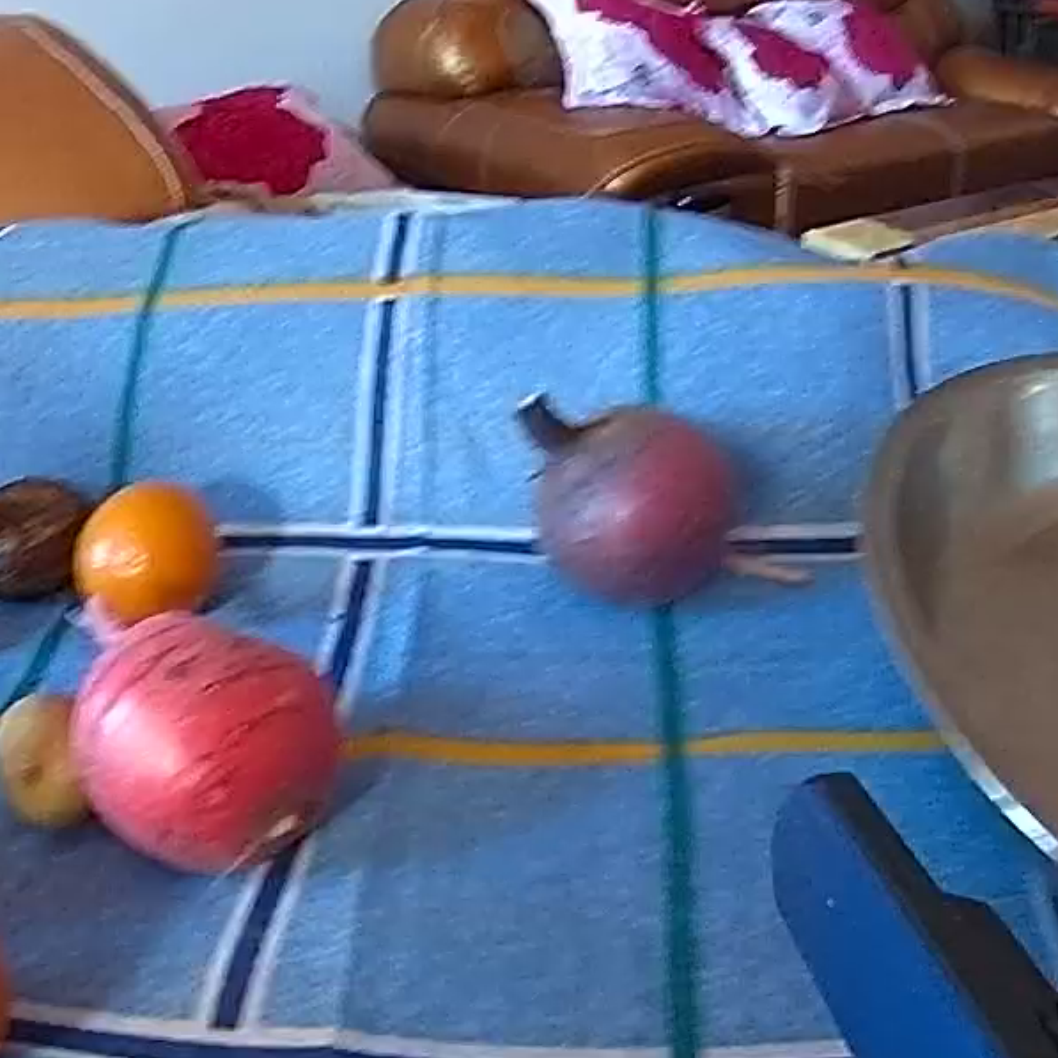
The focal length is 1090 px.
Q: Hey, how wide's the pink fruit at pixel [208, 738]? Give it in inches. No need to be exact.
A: 2 inches.
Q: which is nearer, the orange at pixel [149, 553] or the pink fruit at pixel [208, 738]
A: The pink fruit.
